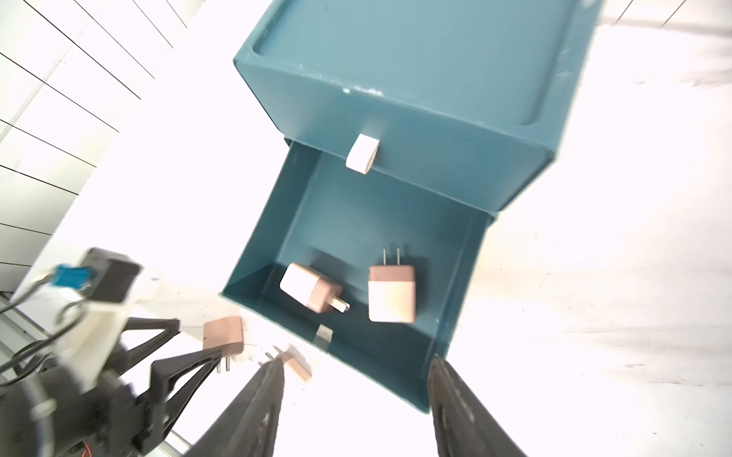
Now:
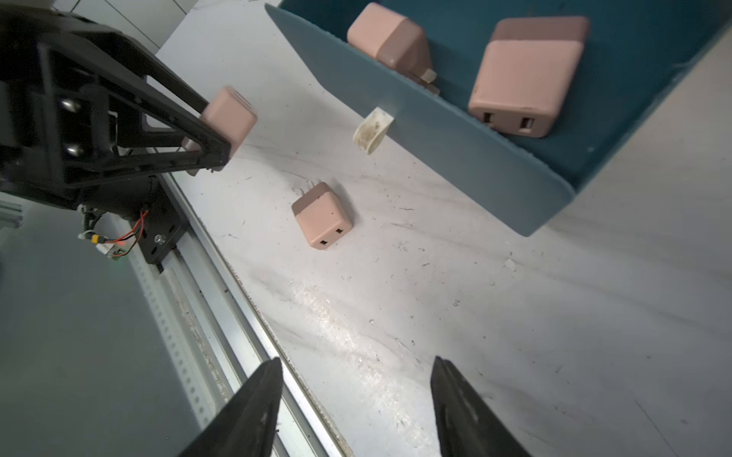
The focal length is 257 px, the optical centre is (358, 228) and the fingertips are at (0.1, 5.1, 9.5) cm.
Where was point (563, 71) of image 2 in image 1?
[410, 298]
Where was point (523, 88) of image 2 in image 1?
[393, 310]
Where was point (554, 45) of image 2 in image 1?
[401, 284]
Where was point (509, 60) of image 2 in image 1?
[382, 293]
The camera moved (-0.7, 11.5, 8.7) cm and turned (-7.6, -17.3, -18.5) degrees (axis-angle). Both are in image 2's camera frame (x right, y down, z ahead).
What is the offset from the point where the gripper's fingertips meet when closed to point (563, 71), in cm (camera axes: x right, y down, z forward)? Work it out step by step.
Match in image 1: (410, 298)
Lens distortion: small
Without the rotation = (410, 298) rotated by (7.6, 17.3, 18.5) degrees = (472, 294)
Disparity in y = 294 − 71 = 223 px
Pixels from centre = 294 − 228 = 66 px
Depth = (focal length × move down − pixels from centre × move ahead) / disparity = (257 × 11.5 − 66 × 8.7) / 223 = (2955.5 − 574.2) / 223 = 2381.3 / 223 = 10.7 cm
Right of the camera ≈ 8.6 cm
Down from the camera ≈ -6.1 cm
Offset = (right, down, depth) − fingertips = (8.6, -6.1, 10.7) − (0.1, 5.1, 9.5) = (8.5, -11.2, 1.2) cm
Between the fingers? no
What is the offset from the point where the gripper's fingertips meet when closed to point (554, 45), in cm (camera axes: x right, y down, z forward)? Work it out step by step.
Match in image 1: (401, 284)
Lens distortion: small, but non-square pixels can throw off triangulation
Depth ≈ 11.9 cm
Right of the camera ≈ 9.2 cm
Down from the camera ≈ -7.9 cm
Offset = (right, down, depth) − fingertips = (9.2, -7.9, 11.9) − (0.1, 5.1, 9.5) = (9.1, -13.0, 2.4) cm
Between the fingers? no
